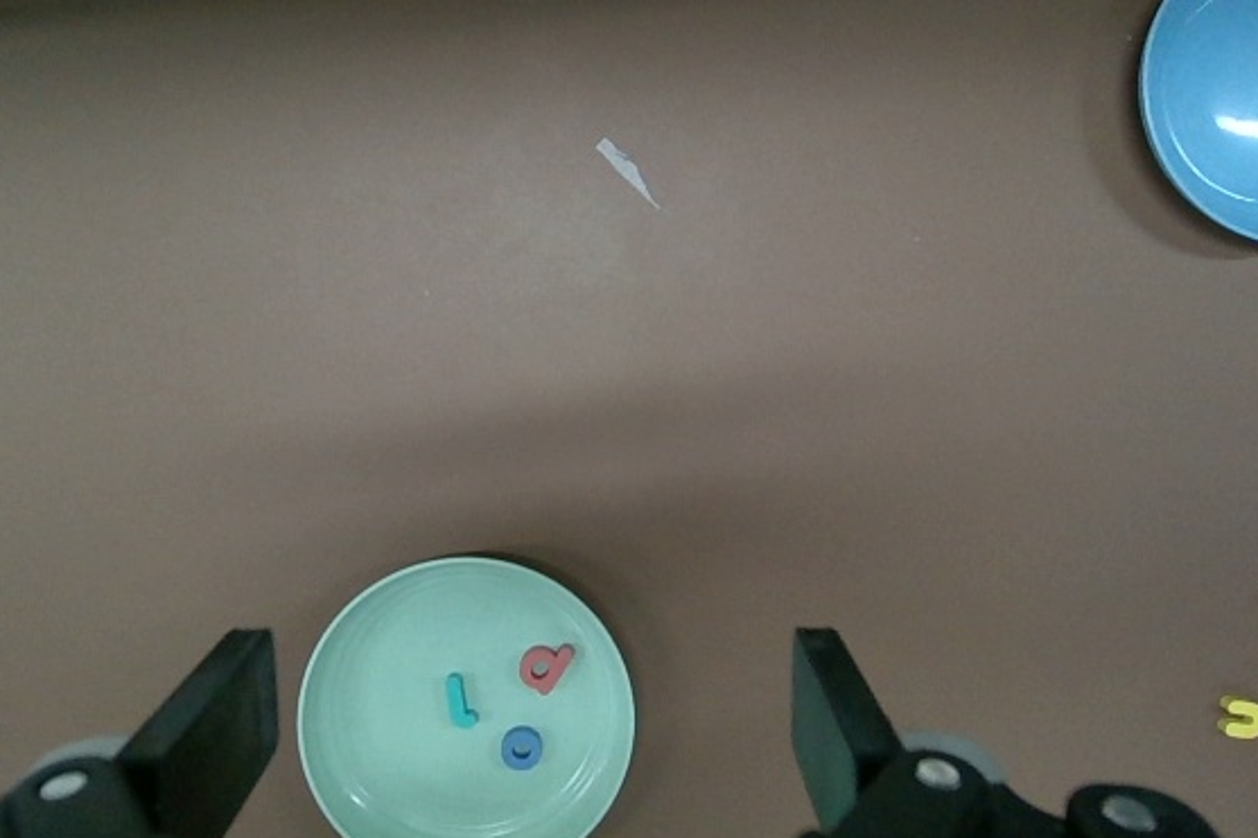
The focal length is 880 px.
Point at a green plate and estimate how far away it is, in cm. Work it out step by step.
Pixel: (416, 764)
Endpoints: (301, 703), (631, 703)
Apparent size = 631 - 301 = 330 px
Physical size ≈ 19.5 cm
Depth = focal length × physical size / apparent size = 880 × 19.5 / 330 = 52.0 cm
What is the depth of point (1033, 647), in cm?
54.8
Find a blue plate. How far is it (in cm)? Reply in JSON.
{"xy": [1225, 59], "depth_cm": 54.8}
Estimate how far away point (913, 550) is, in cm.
54.6
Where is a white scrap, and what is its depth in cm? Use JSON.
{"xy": [608, 147], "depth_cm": 53.9}
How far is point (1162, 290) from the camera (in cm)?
55.1
